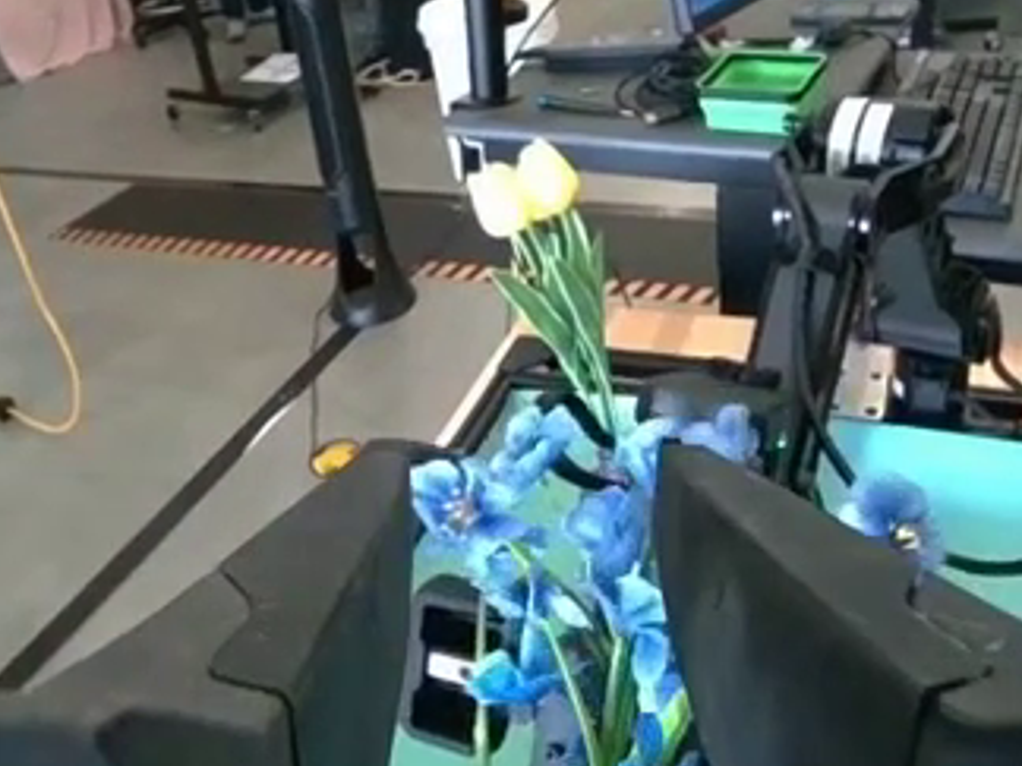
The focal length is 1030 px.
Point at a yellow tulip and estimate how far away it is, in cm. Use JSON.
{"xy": [550, 181], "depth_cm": 63.5}
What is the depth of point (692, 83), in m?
1.188
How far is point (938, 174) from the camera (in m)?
0.547
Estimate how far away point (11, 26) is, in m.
5.686
